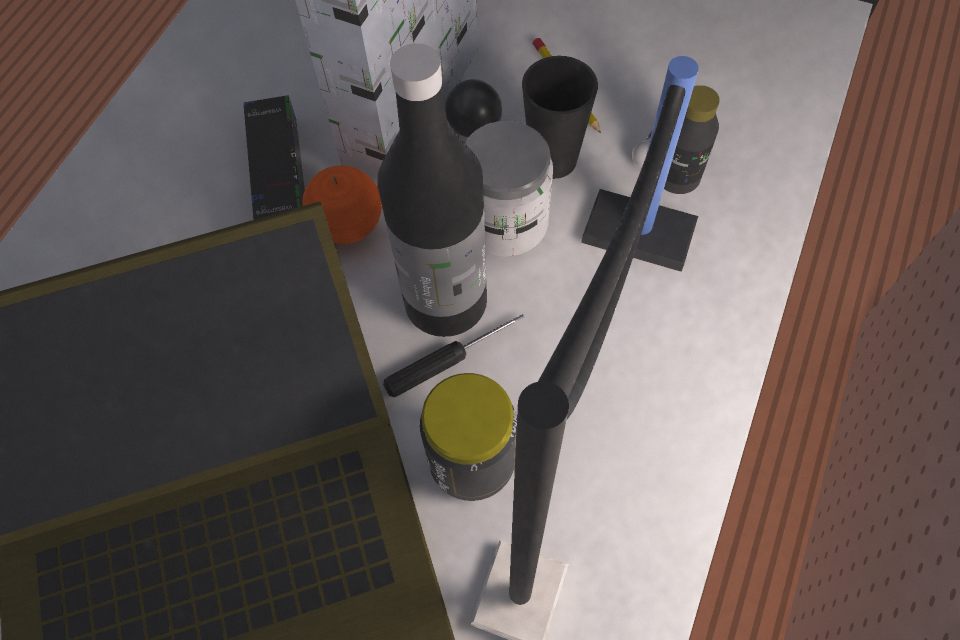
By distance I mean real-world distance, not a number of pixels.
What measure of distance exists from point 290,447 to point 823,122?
1.997 feet

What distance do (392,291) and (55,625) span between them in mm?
379

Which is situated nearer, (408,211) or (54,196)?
(408,211)

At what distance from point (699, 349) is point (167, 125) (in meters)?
0.578

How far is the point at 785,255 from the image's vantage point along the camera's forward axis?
78.2 centimetres

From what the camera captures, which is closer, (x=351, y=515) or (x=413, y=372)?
(x=351, y=515)

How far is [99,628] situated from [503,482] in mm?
325

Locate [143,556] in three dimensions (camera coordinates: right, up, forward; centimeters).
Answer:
(-26.4, -18.5, 65.9)

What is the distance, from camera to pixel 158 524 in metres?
0.670

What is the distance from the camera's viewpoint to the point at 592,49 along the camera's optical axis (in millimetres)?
901

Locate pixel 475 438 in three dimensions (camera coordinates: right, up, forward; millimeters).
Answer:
(-3, -84, 595)

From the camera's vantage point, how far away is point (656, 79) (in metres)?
0.880

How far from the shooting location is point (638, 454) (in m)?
0.700

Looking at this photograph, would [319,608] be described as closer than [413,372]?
Yes

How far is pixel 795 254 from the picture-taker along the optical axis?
0.782 metres

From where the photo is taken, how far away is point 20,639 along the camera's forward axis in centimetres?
63.5

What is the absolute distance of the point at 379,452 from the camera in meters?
0.693

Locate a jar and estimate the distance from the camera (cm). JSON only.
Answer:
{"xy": [513, 185], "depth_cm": 69.6}
